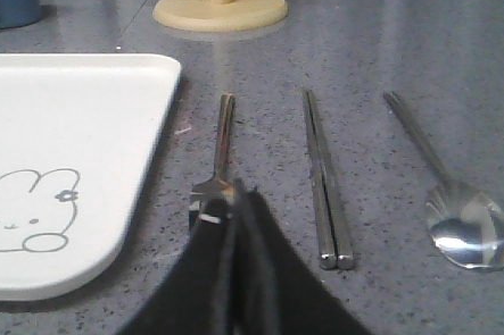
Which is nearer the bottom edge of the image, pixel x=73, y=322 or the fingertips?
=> Pixel x=73, y=322.
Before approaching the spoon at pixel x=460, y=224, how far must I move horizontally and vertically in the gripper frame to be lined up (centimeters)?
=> Right 11 centimeters and down 8 centimeters.
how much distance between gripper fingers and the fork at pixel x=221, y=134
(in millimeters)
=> 241 millimeters.
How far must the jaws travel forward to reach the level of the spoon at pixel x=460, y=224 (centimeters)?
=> 13 centimeters.
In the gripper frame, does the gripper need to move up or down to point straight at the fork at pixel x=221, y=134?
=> Down.
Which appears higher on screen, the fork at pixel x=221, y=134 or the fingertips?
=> The fork at pixel x=221, y=134.
